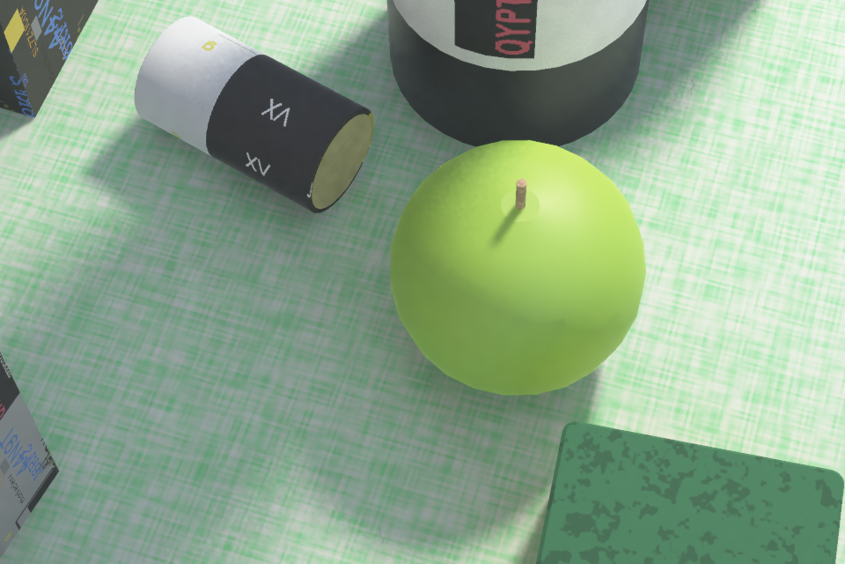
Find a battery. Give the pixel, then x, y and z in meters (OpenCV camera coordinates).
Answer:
(253, 114), at (-0.046, -0.046, 0.488)

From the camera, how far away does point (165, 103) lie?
499 millimetres

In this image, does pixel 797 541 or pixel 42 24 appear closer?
pixel 797 541

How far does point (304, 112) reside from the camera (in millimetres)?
486

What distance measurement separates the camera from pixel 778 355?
483 mm

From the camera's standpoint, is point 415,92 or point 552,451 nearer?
point 552,451

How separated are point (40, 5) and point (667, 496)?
0.23 metres

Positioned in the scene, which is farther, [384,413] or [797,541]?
[384,413]

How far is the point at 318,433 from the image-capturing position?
1.556ft

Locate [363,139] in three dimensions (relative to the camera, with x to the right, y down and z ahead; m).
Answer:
(-0.017, -0.040, 0.504)

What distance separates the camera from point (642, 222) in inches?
19.88

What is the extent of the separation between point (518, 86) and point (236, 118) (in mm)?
78

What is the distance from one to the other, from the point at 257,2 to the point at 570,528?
21.1 cm

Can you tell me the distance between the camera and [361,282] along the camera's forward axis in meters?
0.50

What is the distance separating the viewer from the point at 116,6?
1.795ft

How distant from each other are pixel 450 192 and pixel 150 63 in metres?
0.11

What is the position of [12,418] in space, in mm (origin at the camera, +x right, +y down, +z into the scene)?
(-100, 33, 430)

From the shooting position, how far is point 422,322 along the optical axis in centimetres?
44.6
